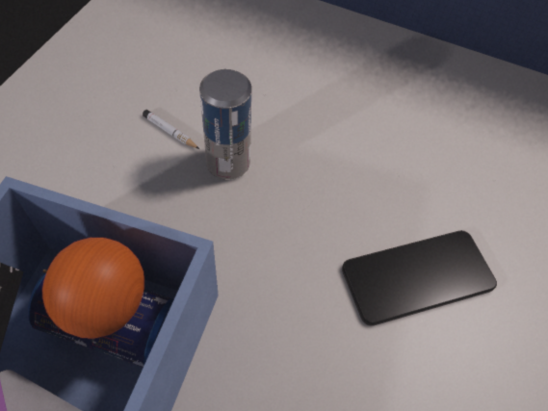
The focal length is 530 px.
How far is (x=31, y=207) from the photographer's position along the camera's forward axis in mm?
490

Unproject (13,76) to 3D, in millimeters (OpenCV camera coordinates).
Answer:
(-348, -173, 701)

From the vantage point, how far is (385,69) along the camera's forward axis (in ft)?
2.439

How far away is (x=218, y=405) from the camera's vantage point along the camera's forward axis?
495 mm

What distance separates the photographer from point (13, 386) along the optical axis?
1.403 ft

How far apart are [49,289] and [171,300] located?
12.0cm

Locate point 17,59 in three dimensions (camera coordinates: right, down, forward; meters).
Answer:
(-0.837, -0.479, 1.712)

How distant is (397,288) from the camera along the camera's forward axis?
55.8 centimetres

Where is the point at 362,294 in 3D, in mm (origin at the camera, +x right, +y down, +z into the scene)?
(92, 92, 553)

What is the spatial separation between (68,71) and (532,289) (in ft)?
2.082

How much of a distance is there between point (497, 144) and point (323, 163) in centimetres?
23.1

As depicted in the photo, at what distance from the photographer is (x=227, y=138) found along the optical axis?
55.9 centimetres

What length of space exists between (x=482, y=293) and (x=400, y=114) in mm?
260

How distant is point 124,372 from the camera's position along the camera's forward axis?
1.653 feet

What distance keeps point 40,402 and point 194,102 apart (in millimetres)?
406

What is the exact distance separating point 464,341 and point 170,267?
0.304m

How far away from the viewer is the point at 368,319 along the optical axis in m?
0.539

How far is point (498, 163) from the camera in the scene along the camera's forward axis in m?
0.665
